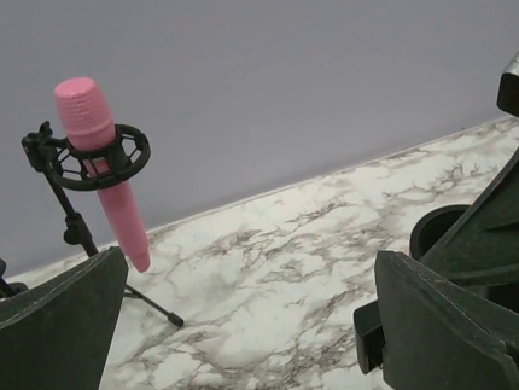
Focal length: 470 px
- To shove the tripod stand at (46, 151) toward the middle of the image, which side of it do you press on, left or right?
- left
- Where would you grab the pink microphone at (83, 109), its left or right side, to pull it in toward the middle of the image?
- right
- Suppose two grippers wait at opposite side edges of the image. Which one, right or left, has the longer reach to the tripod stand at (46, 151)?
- right
